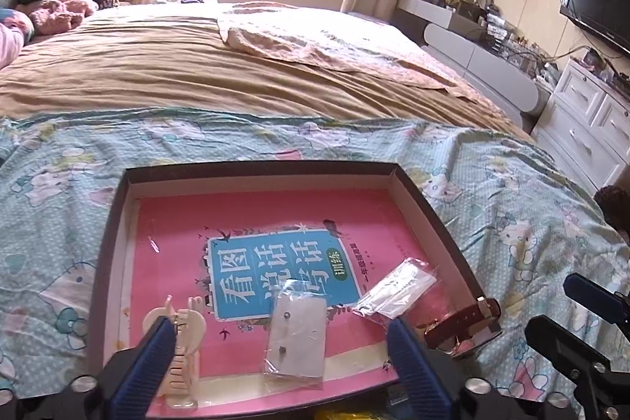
For moving the brown-strap watch to the tan cover near (203,61), state the direction in the image: up or down.
Options: down | up
up
The dark shallow box near (110,242) stays put; if you carried the brown-strap watch there, would you move it right or left across the image?
Options: left | right
left
Direction in the image for moving the bagged earring card to the tan cover near (203,61)? Answer up or down.
Options: up | down
up
